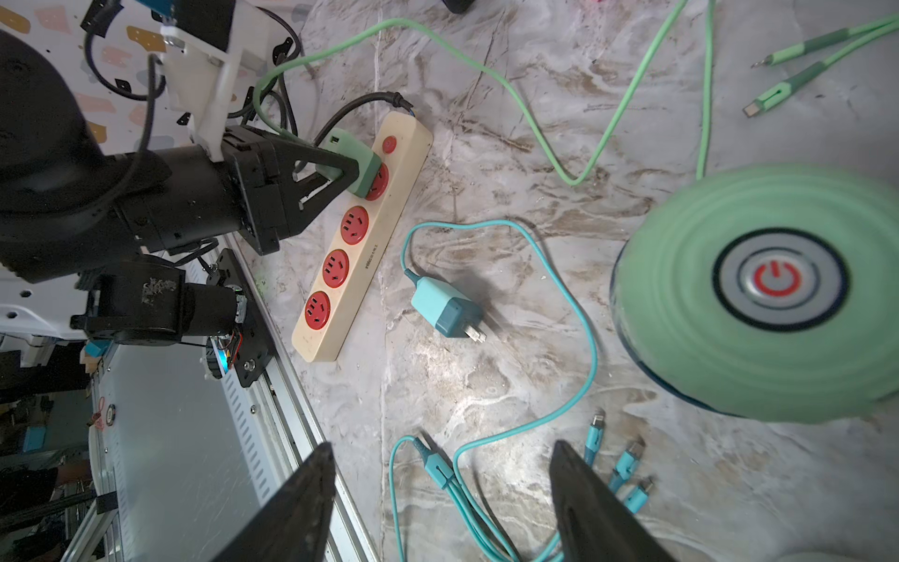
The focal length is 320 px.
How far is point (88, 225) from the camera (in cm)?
16.8
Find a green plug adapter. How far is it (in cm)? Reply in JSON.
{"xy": [342, 143], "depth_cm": 29.0}
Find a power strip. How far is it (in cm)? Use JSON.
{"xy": [404, 139], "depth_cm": 29.6}
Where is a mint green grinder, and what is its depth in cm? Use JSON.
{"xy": [756, 274], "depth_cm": 9.5}
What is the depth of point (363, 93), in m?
0.375
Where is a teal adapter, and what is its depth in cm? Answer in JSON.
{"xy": [447, 309], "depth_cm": 22.9}
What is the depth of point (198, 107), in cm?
20.1
